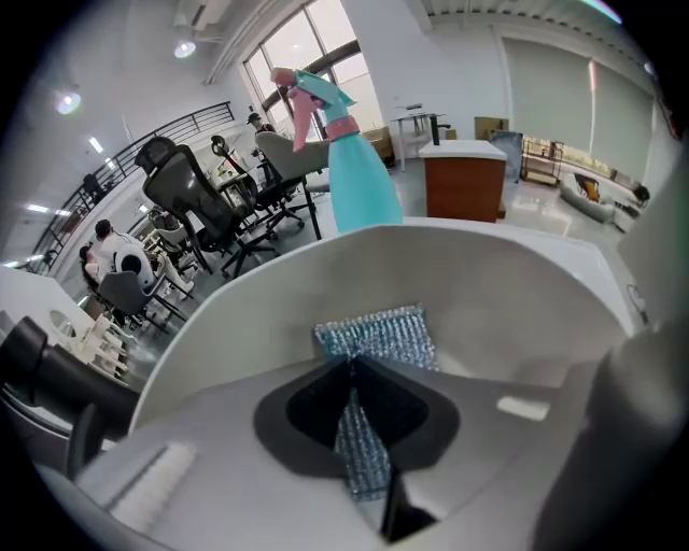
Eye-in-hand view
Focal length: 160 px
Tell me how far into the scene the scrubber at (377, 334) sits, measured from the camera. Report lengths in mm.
about 120 mm
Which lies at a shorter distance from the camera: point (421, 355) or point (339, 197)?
point (421, 355)
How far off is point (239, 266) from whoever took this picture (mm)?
about 1228 mm
